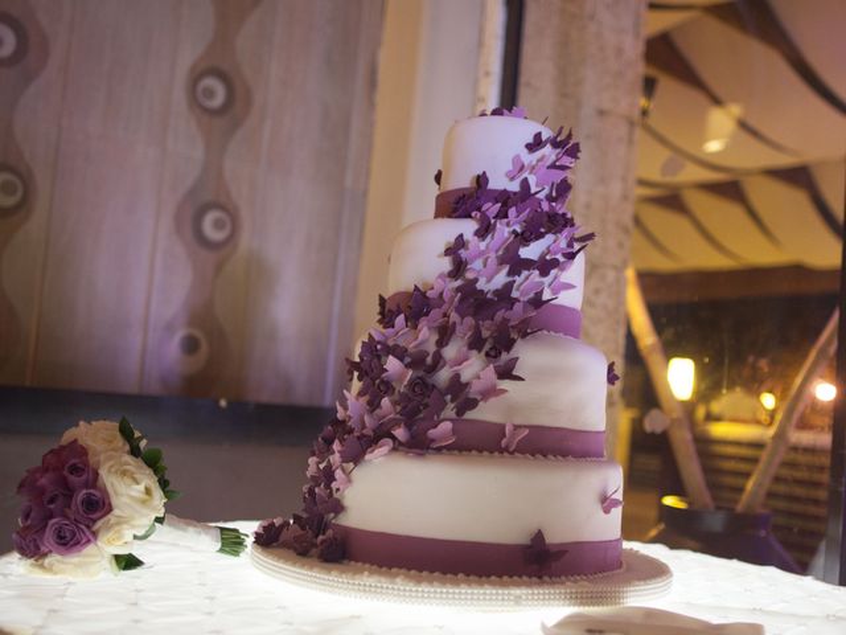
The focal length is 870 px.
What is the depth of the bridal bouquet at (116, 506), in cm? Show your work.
Edges: (20, 556), (238, 529)
Physical size ≈ 29.7 cm
Apparent size = √((238 − 20)² + (556 − 529)²) = 220 px
Distance from the camera = focal length × physical size / apparent size = 870 × 29.7 / 220 = 117.5 cm
